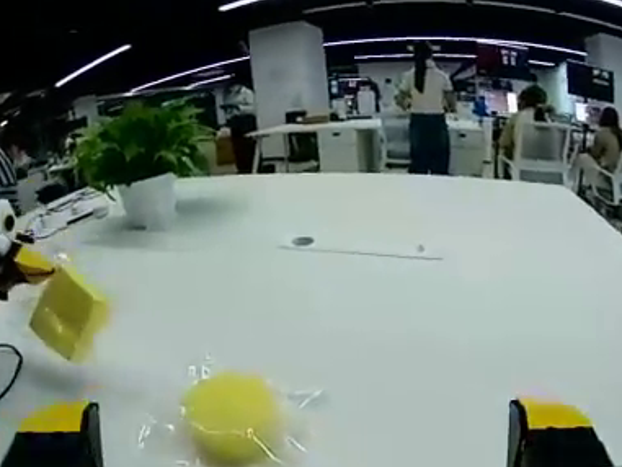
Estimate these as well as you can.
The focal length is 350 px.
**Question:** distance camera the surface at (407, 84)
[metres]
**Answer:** 2.597 m, roughly.

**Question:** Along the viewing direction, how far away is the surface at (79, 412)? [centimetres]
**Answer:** About 7.9 cm.

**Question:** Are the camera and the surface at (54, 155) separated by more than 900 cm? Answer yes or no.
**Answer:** No.

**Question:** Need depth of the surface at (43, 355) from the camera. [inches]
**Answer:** Estimated at 13.8 in.

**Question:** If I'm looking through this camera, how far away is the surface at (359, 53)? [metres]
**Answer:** 5.409 m.

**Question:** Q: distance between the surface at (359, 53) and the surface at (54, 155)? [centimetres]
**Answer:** Roughly 548.3 cm in a straight line.

